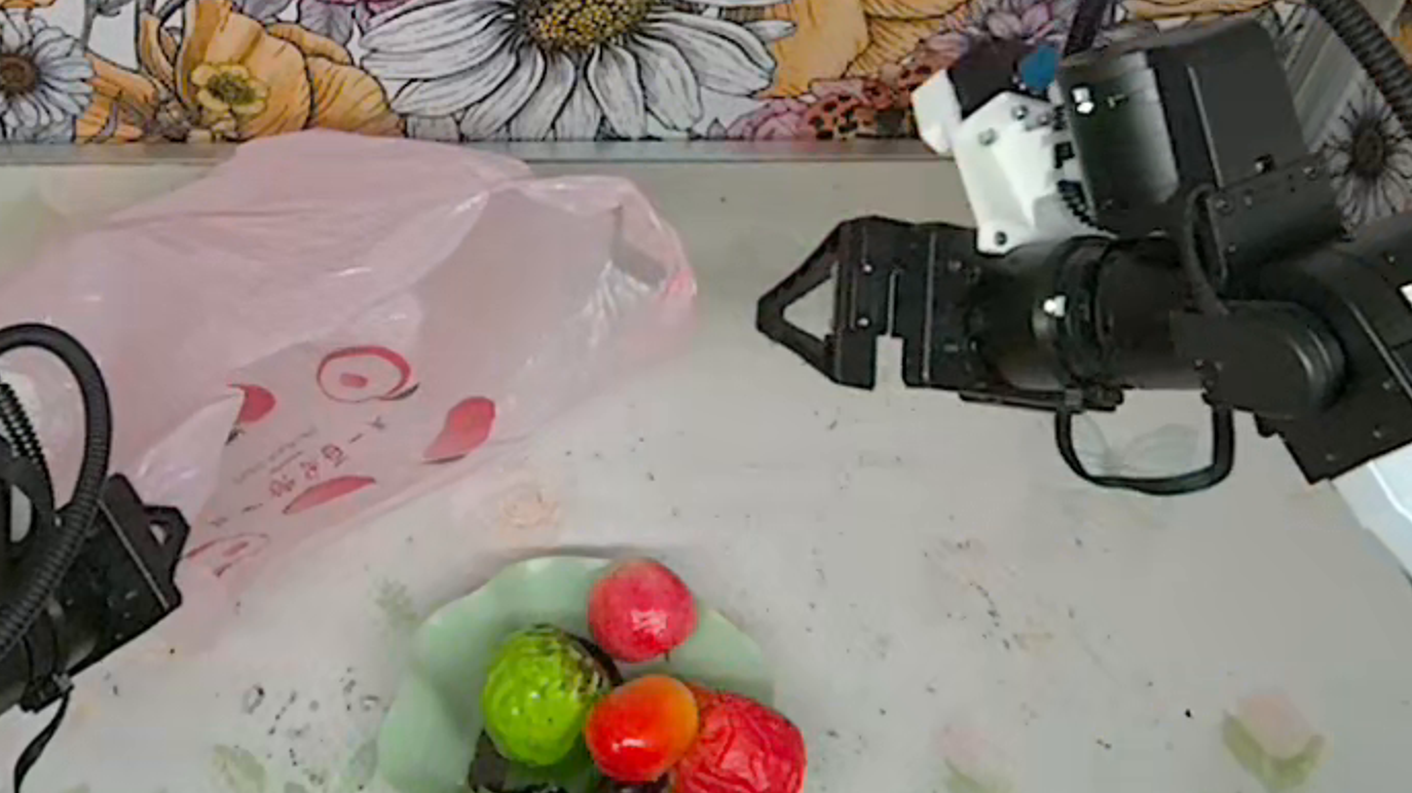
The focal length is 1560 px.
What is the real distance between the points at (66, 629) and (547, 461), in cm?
45.1
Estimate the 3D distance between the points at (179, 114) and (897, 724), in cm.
71.9
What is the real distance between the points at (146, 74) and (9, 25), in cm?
11.0
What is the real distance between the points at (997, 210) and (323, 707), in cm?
52.3
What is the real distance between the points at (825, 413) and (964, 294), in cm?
48.3
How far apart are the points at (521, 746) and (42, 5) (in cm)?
67.9
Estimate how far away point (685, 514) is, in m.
1.032
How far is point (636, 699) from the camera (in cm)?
81.6
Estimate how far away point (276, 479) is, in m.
1.023
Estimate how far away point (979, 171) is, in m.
0.631
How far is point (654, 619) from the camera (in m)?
0.879
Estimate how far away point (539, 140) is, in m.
1.290
